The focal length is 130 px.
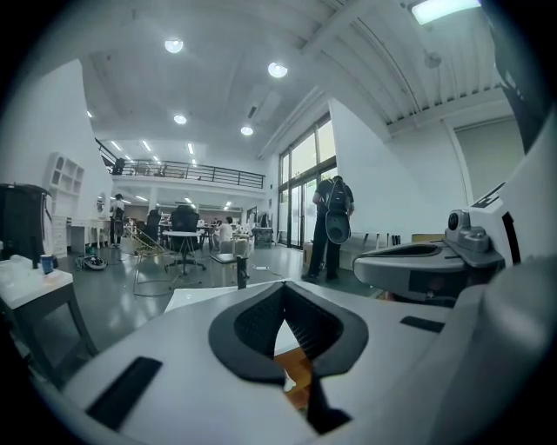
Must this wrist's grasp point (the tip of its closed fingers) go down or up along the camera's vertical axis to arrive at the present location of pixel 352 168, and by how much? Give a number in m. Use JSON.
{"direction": "up", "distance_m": 1.193}

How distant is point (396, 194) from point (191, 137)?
7873mm

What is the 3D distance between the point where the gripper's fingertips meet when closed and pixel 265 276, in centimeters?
206.1

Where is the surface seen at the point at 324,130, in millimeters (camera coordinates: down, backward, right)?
(-2910, -3670, 1437)

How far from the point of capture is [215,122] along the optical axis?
4556mm

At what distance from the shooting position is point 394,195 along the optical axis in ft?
5.919

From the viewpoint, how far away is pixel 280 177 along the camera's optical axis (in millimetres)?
6070

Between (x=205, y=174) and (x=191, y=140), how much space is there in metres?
2.012

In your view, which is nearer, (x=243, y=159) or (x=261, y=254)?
(x=261, y=254)

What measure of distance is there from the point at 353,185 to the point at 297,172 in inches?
109.13

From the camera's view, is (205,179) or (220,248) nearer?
(220,248)

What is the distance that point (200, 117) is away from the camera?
4.198 m

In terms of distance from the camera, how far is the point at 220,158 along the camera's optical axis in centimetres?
598.4

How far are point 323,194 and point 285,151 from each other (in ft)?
16.253

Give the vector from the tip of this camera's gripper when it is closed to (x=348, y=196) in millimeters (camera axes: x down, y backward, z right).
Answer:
(-402, -1701, 1013)

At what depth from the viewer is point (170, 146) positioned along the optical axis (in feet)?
16.357

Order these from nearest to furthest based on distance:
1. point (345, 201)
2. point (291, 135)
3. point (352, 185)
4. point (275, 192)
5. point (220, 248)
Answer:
point (345, 201) < point (352, 185) < point (220, 248) < point (291, 135) < point (275, 192)

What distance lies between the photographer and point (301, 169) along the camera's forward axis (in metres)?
4.676

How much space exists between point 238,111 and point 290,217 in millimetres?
4743

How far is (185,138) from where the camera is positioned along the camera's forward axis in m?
4.958

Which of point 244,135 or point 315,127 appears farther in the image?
point 244,135

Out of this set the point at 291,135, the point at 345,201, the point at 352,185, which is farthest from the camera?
the point at 291,135

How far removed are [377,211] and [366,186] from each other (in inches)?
21.44

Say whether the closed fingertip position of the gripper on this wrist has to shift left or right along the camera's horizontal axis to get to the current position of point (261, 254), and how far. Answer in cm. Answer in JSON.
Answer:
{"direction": "left", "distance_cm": 53.1}

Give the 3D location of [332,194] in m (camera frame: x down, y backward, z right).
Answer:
(-0.360, -1.726, 0.732)

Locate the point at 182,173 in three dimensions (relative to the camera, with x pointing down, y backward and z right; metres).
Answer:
(-2.198, -5.143, -4.559)

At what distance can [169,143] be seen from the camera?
15.878 feet
